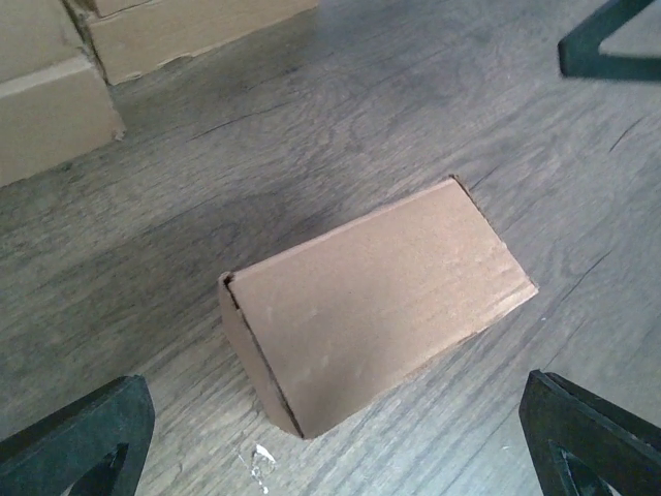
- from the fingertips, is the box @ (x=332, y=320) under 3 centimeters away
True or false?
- false
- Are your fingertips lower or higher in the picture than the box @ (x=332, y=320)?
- lower
